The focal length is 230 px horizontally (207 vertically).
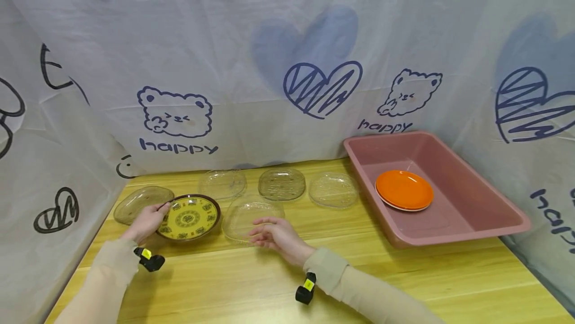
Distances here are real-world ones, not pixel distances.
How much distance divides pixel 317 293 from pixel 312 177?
1.138 ft

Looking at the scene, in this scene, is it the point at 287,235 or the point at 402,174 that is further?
the point at 402,174

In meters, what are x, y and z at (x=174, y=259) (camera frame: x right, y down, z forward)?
(-0.266, 0.249, 0.523)

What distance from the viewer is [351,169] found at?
29.61 inches

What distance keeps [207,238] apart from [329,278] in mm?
328

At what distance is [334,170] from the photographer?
2.445 feet

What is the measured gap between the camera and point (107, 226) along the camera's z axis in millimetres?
604

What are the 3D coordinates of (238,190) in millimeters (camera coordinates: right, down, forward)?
(-155, 96, 691)

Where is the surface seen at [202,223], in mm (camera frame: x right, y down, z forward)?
(-212, 166, 553)

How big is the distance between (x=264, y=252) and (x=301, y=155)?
0.345m

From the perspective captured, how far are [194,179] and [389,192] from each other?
1.976 feet

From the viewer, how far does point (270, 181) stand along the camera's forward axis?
2.348 ft

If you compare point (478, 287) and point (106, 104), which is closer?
point (478, 287)

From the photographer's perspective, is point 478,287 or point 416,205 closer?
point 478,287

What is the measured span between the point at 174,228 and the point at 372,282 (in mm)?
440

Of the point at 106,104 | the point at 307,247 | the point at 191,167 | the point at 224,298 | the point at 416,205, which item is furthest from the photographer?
the point at 191,167

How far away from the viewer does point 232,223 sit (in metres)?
0.599

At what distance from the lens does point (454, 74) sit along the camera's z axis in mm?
609

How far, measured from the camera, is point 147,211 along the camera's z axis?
1.665 ft

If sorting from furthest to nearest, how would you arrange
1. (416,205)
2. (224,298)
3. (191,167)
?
(191,167) > (416,205) > (224,298)

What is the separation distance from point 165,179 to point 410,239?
71.2cm

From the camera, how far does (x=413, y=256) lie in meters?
0.523

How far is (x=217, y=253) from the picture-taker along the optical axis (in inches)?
21.04
